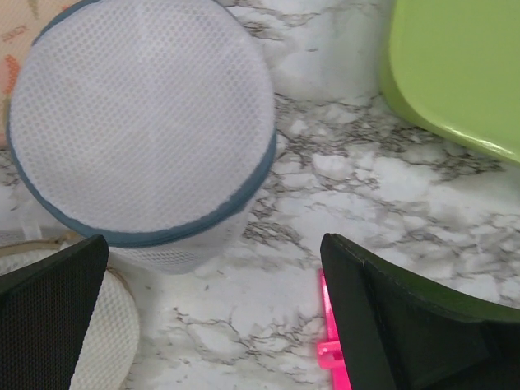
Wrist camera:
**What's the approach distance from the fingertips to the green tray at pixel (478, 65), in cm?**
It's 22.0 centimeters.

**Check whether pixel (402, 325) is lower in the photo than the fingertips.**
Yes.

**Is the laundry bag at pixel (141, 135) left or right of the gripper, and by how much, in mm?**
Estimate: 47 millimeters left.

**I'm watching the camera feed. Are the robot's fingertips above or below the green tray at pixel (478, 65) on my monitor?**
The robot's fingertips appear below the green tray at pixel (478, 65) in the picture.

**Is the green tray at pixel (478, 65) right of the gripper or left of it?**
The green tray at pixel (478, 65)? right.

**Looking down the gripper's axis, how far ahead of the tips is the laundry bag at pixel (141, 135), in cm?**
8.8 centimeters along the approach axis.

